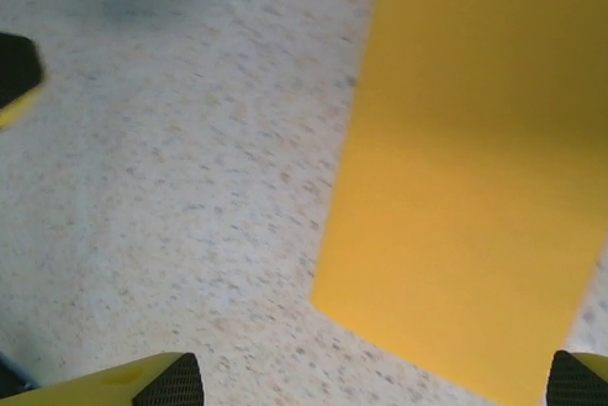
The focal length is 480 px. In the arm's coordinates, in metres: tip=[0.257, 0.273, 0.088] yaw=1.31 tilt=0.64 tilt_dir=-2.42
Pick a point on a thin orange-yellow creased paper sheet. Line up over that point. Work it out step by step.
Thin orange-yellow creased paper sheet: at (532, 20)
Spot straight below the gripper: (503, 274)
Offset right in the picture ~ 0.007 m
Offset up in the picture ~ 0.081 m
Picture right, in the arm's axes = (cos(yaw), sin(yaw)) = (cos(1.31), sin(1.31)) = (0.258, 0.966)
Picture up, in the arm's axes = (-sin(yaw), cos(yaw)) = (-0.966, 0.258)
Move = offset right * picture right + offset up * picture up = 0.007 * (0.258, 0.966) + 0.081 * (-0.966, 0.258) = (-0.076, 0.028) m
Target = tip + move = (0.257, 0.273) + (-0.076, 0.028) = (0.181, 0.301) m
Distance to move = sqrt((-0.076)**2 + 0.028**2) = 0.081 m
Lined up before moving (within 0.02 m)? 0.081 >= 0.02, so no
